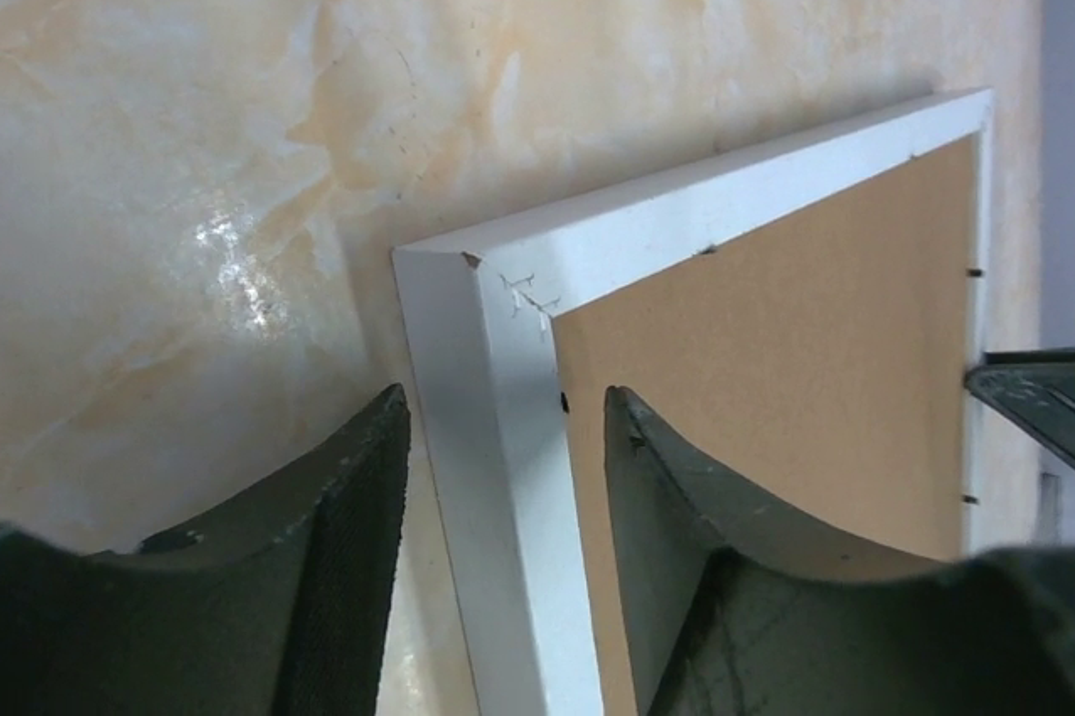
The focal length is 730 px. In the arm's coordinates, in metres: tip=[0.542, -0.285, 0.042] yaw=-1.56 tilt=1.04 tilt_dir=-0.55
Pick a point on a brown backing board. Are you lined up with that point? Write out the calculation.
Brown backing board: at (789, 341)
Where the gripper would land if lowered straight down: (505, 406)
Gap right in the picture ~ 0.122 m
Gap up in the picture ~ 0.007 m
Picture right, in the arm's axes = (cos(yaw), sin(yaw)) = (cos(-1.56), sin(-1.56)) = (0.011, -1.000)
Picture up, in the arm's axes = (-sin(yaw), cos(yaw)) = (1.000, 0.011)
Move = gap right * picture right + gap up * picture up = 0.122 * (0.011, -1.000) + 0.007 * (1.000, 0.011) = (0.008, -0.122) m
Goal = tip + move = (0.542, -0.285) + (0.008, -0.122) = (0.550, -0.407) m
Distance to move = sqrt(0.008**2 + (-0.122)**2) = 0.122 m
Lined up (within 0.02 m)? 0.122 >= 0.02, so no
